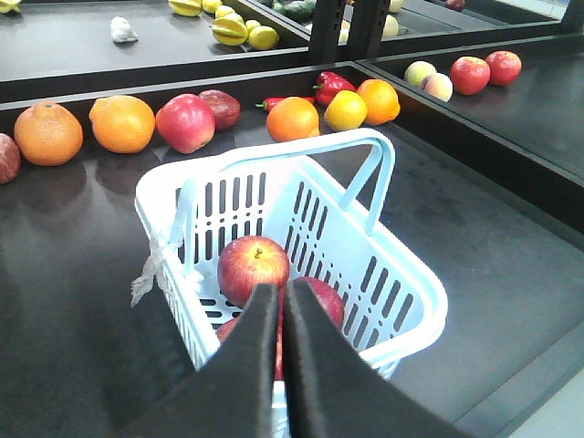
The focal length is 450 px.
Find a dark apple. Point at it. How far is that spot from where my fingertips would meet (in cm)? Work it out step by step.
Where the fingertips would meet: at (282, 310), depth ≈ 12.0 cm
Dark apple: at (469, 70), depth ≈ 111.0 cm
Forward = object depth - fingertip depth = 111.0 - 12.0 = 99.0 cm
Right of the fingertips ≈ 46.0 cm
Down from the fingertips ≈ -34.3 cm
Total distance = √(forward² + right² + down²) = √(99.0² + 46.0² + (-34.3)²) = 114.4 cm
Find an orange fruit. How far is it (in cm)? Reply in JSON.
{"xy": [47, 131], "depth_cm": 64.0}
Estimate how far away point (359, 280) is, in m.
0.437
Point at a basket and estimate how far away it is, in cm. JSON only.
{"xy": [398, 294], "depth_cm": 39.3}
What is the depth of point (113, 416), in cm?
39.5
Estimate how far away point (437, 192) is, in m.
0.755
